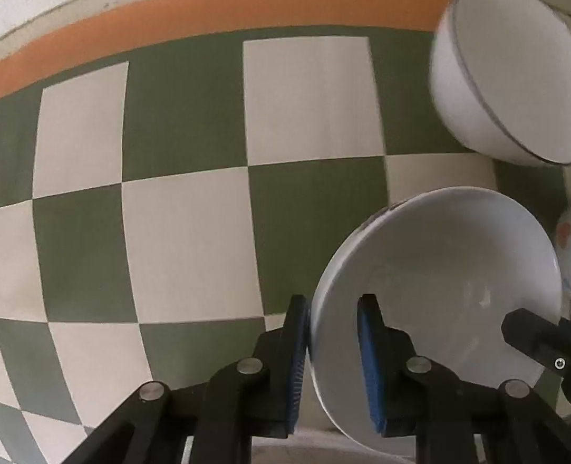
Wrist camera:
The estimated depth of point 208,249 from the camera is 17.7 centimetres.
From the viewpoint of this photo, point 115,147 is 17.9 centimetres away.
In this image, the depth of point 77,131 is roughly 17.7 centimetres.
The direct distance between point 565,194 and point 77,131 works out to 36.3 centimetres.
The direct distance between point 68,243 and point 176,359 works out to 10.1 centimetres.
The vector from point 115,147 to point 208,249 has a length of 8.9 centimetres.
